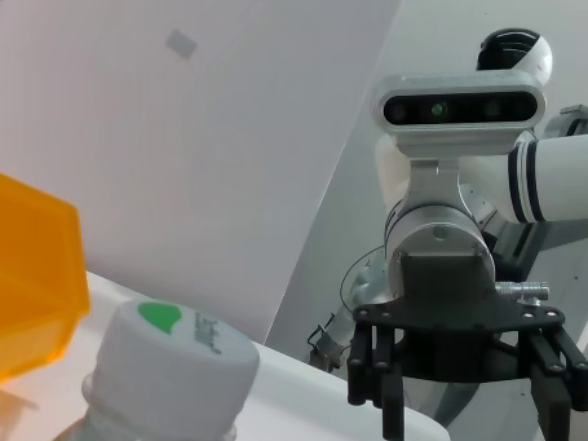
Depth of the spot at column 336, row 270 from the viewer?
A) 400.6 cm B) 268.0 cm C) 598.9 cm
B) 268.0 cm
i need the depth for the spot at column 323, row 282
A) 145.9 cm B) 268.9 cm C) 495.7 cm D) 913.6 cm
B) 268.9 cm
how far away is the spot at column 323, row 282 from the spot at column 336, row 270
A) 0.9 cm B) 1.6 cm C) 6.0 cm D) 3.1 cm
C) 6.0 cm
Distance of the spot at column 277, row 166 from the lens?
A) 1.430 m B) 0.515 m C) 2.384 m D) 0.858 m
D) 0.858 m
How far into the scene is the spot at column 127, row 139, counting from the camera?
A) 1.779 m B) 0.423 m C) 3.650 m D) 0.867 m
D) 0.867 m
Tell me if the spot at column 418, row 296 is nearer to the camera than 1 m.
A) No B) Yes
B) Yes
